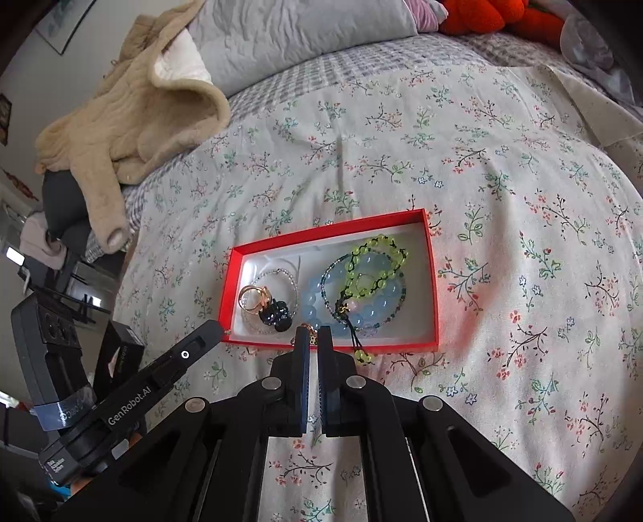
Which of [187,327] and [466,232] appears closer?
[466,232]

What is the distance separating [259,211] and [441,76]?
361 millimetres

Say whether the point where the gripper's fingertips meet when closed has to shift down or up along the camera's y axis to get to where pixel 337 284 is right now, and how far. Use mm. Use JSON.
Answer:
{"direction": "up", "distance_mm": 27}

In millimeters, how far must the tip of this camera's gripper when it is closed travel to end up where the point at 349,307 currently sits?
50

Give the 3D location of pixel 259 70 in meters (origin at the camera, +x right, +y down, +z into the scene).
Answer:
(-0.155, -0.561, 0.503)

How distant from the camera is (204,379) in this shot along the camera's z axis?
10.02 inches

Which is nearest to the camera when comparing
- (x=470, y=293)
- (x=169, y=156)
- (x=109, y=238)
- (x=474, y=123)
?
(x=470, y=293)

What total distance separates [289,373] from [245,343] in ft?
0.378

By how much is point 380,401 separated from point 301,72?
646 mm

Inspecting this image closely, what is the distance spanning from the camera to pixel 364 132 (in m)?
0.324

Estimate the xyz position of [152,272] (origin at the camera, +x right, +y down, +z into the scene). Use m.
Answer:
(-0.304, 0.001, 0.392)

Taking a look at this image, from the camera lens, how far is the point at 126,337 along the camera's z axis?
334 mm

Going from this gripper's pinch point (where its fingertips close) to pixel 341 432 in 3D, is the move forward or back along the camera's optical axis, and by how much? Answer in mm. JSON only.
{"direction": "back", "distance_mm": 64}

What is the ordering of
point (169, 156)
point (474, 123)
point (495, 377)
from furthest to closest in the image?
point (169, 156) > point (474, 123) > point (495, 377)

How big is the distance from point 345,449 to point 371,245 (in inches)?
6.62

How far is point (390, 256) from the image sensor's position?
167 mm

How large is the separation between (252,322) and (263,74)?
2.230ft

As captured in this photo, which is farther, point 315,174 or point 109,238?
point 109,238

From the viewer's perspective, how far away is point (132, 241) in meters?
0.640

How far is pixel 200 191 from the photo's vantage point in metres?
0.469

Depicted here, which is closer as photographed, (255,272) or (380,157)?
(255,272)

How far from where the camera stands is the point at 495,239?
0.176 m

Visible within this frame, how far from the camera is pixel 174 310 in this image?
0.323 metres

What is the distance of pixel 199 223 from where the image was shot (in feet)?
1.289

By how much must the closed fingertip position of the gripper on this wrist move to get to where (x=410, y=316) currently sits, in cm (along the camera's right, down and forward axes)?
(6.1, -0.8, 2.1)

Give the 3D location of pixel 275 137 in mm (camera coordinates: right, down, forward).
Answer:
(-68, -232, 378)

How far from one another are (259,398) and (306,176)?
312mm
